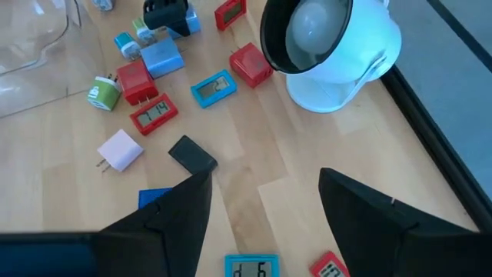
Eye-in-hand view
- Is the red block at [135, 80] over 0.02 m across?
- yes
- Does the blue block at [163, 60] measure under 0.08 m across?
- yes
- So if the red block at [135, 80] were to go to where the blue block at [163, 60] is, what's that move in the camera's left/right, up/down and forward/back?
- right by 0.038 m, up by 0.034 m, forward by 0.012 m
